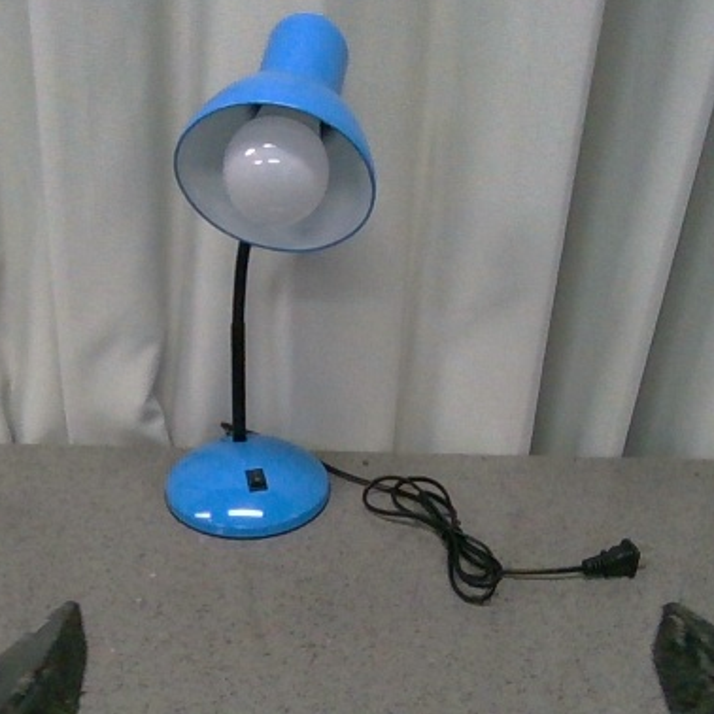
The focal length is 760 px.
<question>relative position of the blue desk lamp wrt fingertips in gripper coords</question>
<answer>left 0.8 inches; up 0.2 inches; forward 13.5 inches</answer>
